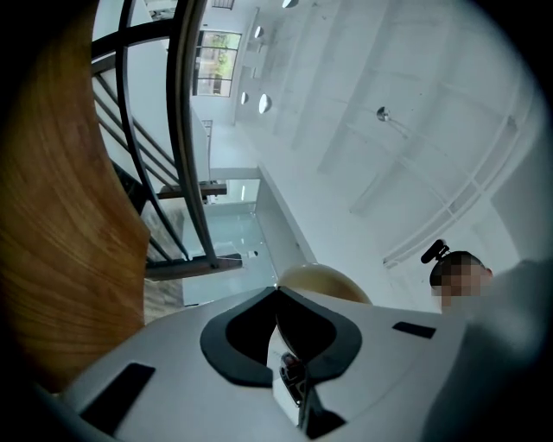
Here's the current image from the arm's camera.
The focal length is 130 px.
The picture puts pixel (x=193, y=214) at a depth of 0.64 m.
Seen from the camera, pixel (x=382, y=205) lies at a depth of 1.97 m.
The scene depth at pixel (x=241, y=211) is 4.26 m.
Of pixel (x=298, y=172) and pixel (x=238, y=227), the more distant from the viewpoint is pixel (x=238, y=227).
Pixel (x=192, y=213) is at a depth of 0.64 m.
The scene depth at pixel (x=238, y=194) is 4.30 m.
